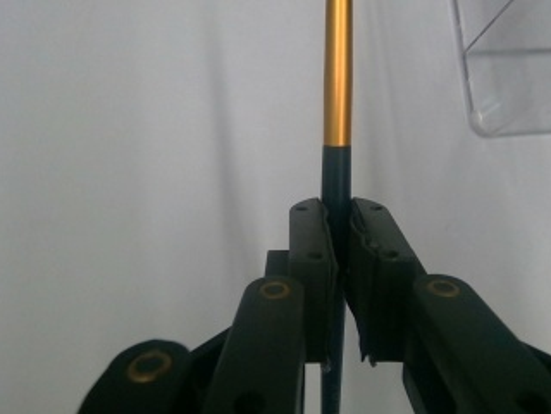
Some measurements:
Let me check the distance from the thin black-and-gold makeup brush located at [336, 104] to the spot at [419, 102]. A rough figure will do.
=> 11 centimetres
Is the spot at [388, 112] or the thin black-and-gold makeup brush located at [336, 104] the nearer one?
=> The thin black-and-gold makeup brush located at [336, 104]
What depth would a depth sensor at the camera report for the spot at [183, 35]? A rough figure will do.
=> 18 centimetres
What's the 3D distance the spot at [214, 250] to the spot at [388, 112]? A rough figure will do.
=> 10 centimetres
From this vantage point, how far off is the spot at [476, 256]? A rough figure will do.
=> 17 centimetres
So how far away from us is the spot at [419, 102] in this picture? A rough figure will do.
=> 18 centimetres
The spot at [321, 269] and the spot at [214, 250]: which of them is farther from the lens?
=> The spot at [214, 250]
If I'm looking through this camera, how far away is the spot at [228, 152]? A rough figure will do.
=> 18 centimetres
